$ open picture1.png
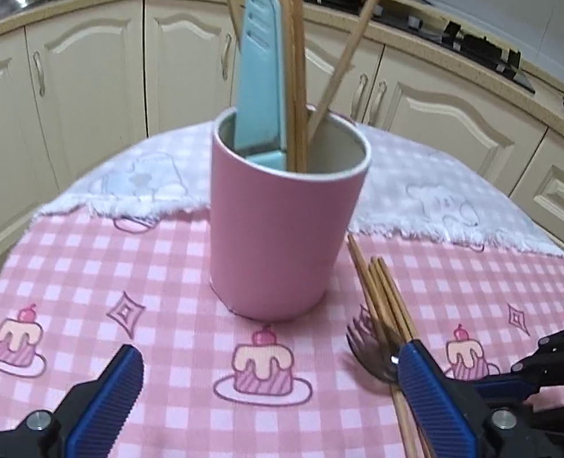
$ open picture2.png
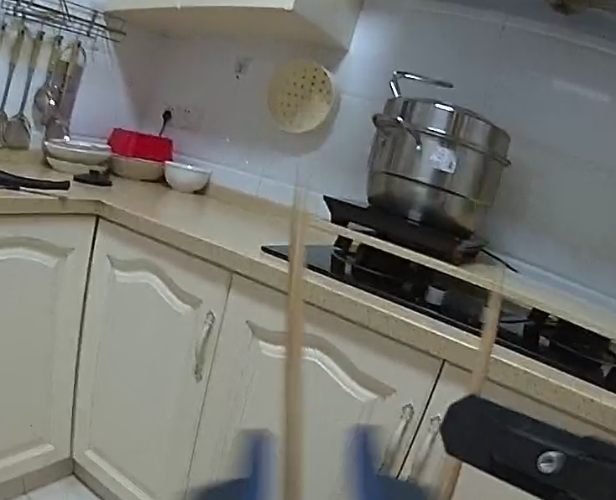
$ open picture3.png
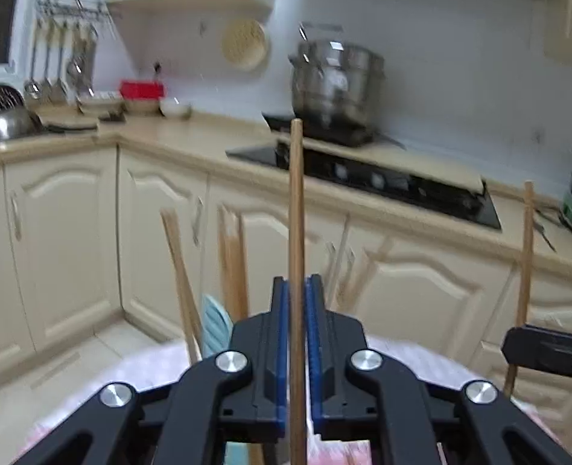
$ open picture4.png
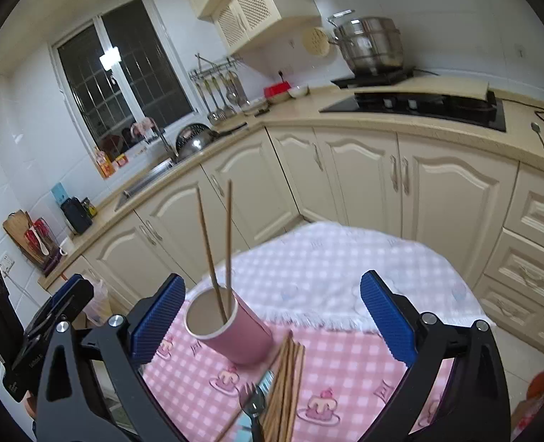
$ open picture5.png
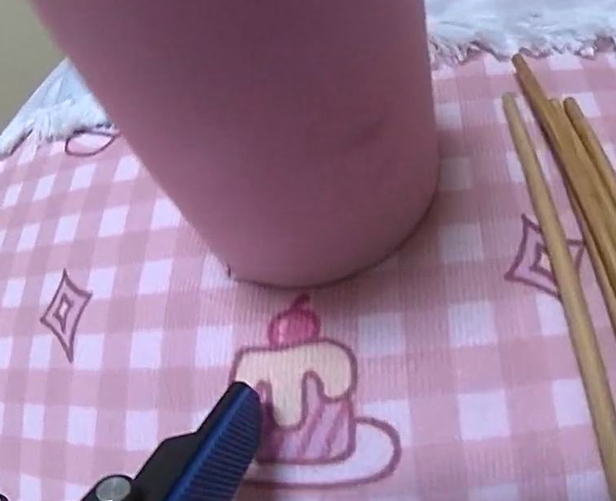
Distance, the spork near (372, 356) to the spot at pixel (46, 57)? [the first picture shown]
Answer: 1085 mm
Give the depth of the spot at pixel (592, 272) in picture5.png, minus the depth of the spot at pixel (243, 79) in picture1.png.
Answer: -57 mm
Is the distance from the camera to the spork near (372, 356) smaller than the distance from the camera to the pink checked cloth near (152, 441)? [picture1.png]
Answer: nope
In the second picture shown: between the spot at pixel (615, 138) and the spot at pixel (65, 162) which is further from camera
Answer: the spot at pixel (65, 162)
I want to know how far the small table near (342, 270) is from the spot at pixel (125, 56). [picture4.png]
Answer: 1940 mm
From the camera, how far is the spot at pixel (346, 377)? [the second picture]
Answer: 823 mm
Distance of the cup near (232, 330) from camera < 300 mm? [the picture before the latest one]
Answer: yep
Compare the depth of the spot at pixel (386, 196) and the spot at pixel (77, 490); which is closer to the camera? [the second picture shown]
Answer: the spot at pixel (386, 196)
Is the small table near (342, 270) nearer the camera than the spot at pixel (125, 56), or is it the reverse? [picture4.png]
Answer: the small table near (342, 270)
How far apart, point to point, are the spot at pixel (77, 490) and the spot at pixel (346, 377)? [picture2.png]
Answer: 908 mm
